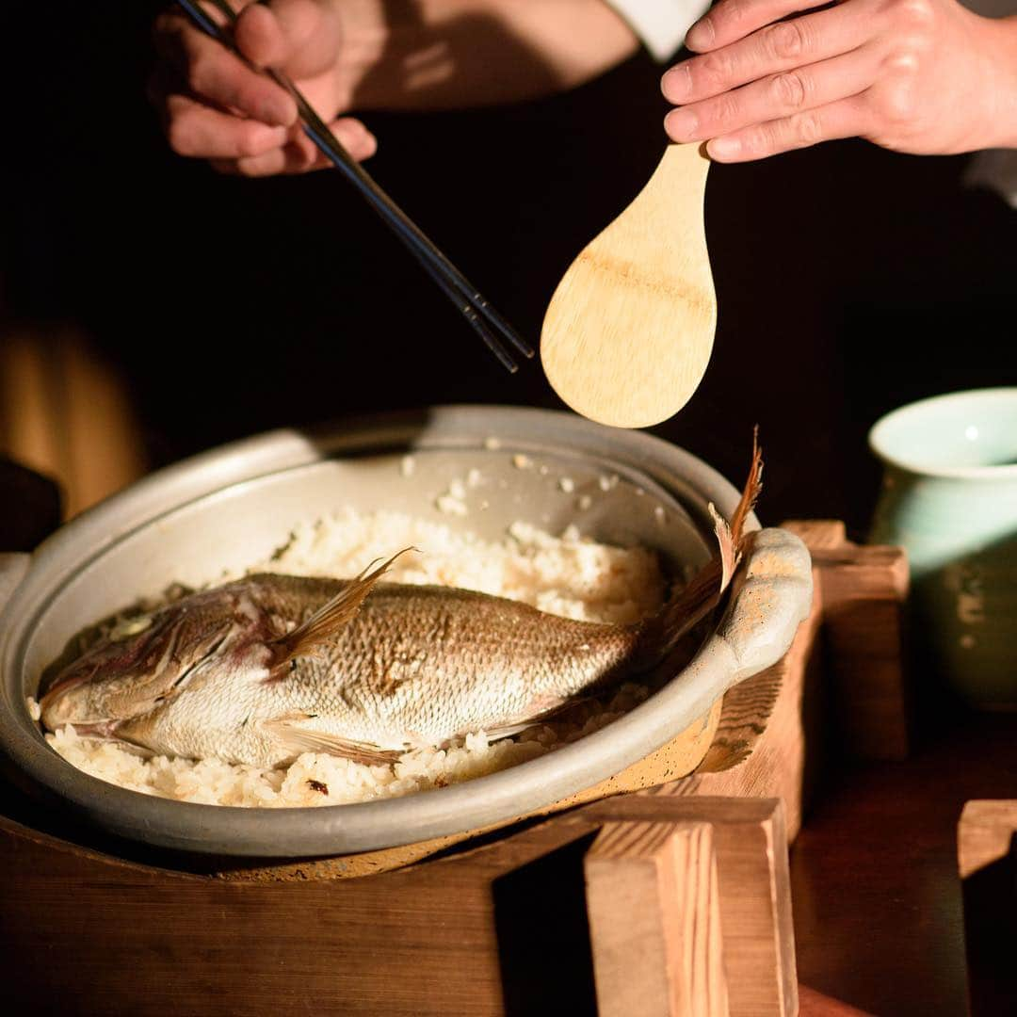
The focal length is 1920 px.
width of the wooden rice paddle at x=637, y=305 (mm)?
55 mm.
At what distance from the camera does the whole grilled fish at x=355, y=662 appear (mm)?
705 mm.
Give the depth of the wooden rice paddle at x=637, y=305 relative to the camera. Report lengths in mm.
662 mm.
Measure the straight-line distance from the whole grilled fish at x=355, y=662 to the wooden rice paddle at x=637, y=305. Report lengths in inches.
6.6 in.
